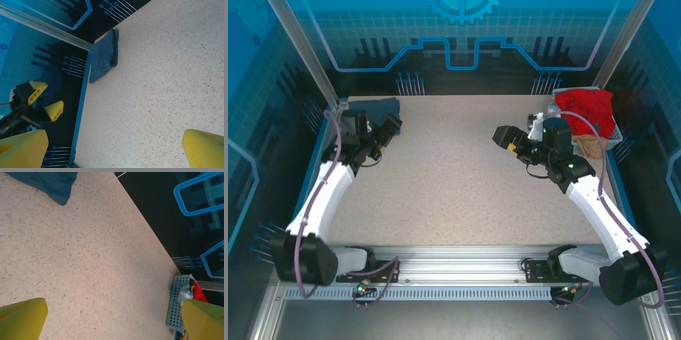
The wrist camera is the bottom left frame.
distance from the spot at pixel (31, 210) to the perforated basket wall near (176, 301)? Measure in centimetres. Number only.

70.6

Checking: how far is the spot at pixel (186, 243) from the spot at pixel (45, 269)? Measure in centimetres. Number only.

57.2

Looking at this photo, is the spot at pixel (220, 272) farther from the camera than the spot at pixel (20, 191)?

yes

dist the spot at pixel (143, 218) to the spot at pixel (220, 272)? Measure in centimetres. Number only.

50.3

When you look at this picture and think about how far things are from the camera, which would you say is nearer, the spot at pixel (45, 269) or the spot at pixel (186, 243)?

spot at pixel (45, 269)

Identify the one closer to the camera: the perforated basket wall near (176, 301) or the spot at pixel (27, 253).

spot at pixel (27, 253)

